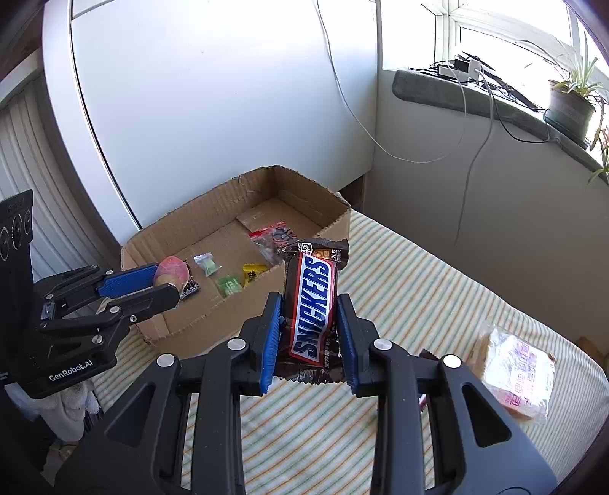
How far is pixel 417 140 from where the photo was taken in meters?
0.51

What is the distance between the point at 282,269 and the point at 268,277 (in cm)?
1.5

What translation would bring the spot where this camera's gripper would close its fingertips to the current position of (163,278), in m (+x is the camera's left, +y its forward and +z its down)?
(0.108, 0.023, -0.008)

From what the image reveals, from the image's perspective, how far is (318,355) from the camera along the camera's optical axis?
3.76 inches

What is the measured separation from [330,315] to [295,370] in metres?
0.03

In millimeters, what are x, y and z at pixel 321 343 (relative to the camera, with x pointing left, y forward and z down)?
(-7, 98, 46)

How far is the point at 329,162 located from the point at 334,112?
0.12 metres

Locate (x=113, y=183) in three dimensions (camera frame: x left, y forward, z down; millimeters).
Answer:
(248, 221, -73)

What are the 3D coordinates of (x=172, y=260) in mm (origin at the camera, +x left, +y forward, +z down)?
(106, 166, 16)

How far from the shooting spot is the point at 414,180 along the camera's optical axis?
1.921ft

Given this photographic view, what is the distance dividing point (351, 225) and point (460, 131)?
1.256 ft

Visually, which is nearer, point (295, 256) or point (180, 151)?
point (295, 256)

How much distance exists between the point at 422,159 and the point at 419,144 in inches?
1.55

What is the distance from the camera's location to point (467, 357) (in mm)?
178

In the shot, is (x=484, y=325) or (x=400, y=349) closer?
(x=400, y=349)

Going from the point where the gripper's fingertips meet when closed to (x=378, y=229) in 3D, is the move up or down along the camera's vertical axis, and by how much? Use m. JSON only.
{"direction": "up", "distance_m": 0.051}

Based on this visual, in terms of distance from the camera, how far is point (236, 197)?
13.31 inches

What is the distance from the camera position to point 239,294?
0.19m

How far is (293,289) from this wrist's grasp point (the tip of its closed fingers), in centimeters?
2.3

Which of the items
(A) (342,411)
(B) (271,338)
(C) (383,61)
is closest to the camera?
(B) (271,338)

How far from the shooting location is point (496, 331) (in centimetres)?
16.5

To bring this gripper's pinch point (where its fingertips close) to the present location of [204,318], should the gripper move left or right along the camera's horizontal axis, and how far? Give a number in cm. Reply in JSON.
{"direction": "left", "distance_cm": 8.4}

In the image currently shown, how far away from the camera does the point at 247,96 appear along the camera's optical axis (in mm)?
305

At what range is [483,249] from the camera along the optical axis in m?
0.50

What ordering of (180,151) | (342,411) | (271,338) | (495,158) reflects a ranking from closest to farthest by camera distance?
(271,338)
(342,411)
(180,151)
(495,158)

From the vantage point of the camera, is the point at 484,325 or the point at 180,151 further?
the point at 180,151

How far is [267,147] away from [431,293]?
34.3cm
